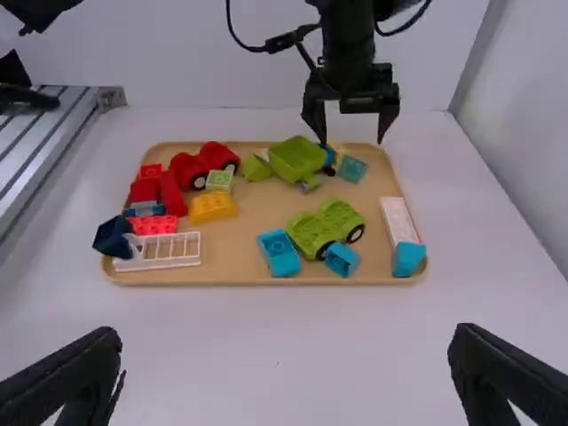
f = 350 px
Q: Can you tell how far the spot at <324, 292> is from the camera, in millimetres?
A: 387 mm
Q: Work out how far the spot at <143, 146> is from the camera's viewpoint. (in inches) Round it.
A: 22 in
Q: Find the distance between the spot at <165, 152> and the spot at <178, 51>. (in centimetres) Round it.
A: 18 cm
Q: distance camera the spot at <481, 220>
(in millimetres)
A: 475 mm
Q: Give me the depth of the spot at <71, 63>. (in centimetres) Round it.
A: 60 cm
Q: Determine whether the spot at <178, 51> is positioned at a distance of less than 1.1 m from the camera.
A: yes
